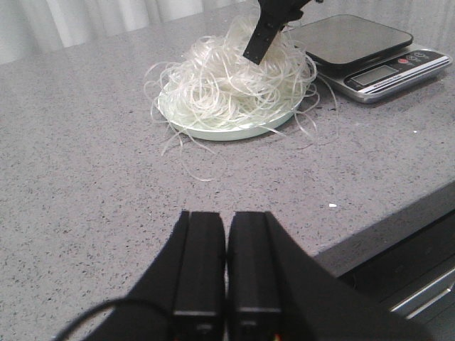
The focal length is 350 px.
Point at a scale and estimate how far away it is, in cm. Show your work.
Location: (368, 60)
Edge pixels: (291, 36), (422, 80)
Apparent size = sqrt((422 - 291)^2 + (80 - 36)^2) = 138 px
Actual size ≈ 18.1 cm
Distance = focal length * actual size / apparent size = 350 * 18.1 / 138 = 45.9 cm
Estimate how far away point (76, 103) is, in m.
0.504
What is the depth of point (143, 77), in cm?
54.8
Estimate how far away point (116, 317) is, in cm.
6.4
